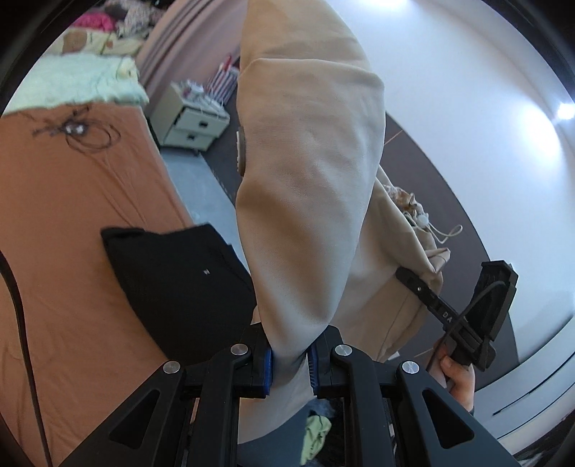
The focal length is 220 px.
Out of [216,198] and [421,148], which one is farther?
[216,198]

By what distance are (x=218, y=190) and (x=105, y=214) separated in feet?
3.31

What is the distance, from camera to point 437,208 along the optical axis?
37.06 inches

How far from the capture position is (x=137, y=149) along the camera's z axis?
0.51 meters

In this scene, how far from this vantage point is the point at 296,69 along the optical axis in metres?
0.08

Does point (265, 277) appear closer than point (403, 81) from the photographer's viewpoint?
Yes

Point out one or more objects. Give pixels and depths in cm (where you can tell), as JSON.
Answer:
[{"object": "orange-brown bed", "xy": [79, 200]}, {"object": "large beige garment", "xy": [308, 172], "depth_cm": 8.0}, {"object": "cable", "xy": [86, 133]}, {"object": "folded black garment", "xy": [179, 283]}]

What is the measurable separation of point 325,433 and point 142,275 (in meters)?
1.01

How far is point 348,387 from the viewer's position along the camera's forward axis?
61mm

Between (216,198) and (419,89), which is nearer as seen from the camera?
(419,89)

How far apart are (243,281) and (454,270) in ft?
3.78

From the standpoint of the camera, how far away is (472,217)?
0.87 m

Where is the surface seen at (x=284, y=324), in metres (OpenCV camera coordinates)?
(-0.002, 0.030, 0.082)

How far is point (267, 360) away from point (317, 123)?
3.74 inches

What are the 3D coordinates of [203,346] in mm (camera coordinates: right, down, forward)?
(-134, 156, 304)

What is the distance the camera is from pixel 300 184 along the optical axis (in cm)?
7.9

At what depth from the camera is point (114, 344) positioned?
0.26m

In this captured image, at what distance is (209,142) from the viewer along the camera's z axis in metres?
1.26
